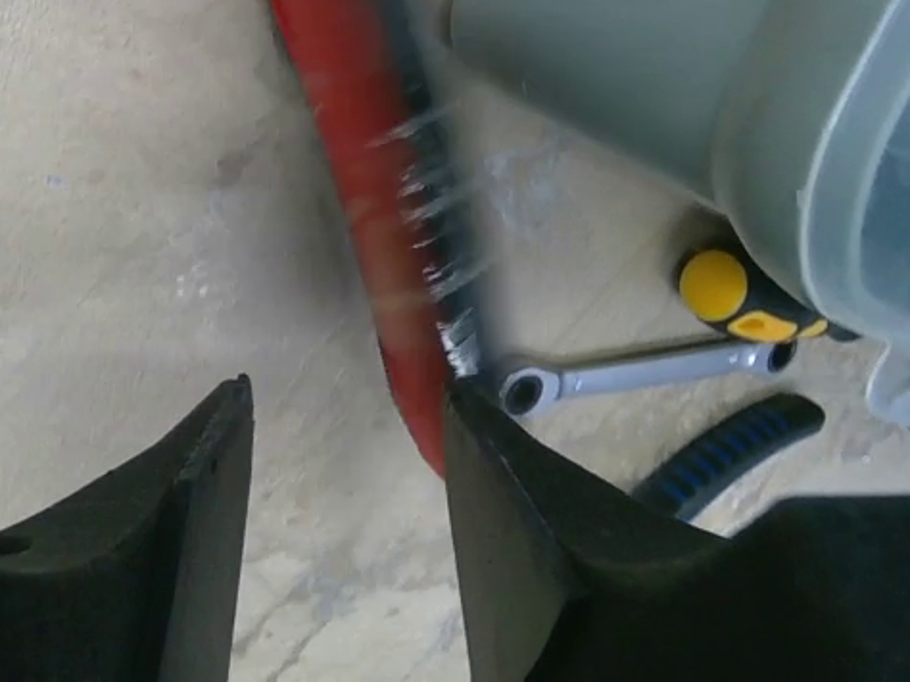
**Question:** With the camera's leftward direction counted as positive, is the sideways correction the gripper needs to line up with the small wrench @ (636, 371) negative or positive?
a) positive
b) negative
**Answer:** b

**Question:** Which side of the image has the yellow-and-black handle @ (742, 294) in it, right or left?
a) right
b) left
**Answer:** a

